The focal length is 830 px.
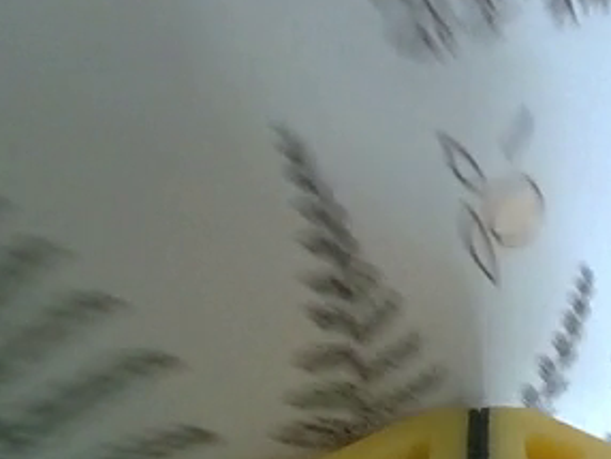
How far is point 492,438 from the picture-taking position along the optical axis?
8.2 centimetres

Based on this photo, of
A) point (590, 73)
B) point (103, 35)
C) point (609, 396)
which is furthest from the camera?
point (609, 396)

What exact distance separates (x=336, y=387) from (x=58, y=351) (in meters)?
0.027

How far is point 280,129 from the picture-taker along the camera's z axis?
2.75 inches

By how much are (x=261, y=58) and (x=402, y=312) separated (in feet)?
0.102

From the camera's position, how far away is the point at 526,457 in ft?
0.257

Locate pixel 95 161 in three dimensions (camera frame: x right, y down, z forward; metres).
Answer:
(-0.015, -0.005, 0.065)

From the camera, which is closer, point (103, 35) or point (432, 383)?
point (103, 35)

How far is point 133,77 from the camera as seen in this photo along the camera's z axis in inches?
2.49

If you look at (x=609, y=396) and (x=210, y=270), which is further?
(x=609, y=396)

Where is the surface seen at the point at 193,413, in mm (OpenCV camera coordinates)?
(-9, 16, 78)

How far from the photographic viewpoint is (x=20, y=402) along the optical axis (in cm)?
7.1

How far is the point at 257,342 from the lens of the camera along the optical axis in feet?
0.256

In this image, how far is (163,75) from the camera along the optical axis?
6.4 centimetres

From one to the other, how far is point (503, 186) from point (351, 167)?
0.018 m

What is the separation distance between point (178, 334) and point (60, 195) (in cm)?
1.6

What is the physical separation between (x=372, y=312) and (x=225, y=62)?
0.098 ft

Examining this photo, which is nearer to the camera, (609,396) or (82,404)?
(82,404)

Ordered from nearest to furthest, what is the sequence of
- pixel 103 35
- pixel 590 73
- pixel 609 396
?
pixel 103 35 < pixel 590 73 < pixel 609 396

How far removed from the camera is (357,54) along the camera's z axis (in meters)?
0.070

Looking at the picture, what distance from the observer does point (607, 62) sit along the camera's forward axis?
0.083 meters

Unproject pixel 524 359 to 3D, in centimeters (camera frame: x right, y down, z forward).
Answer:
(2.5, 1.5, 9.6)
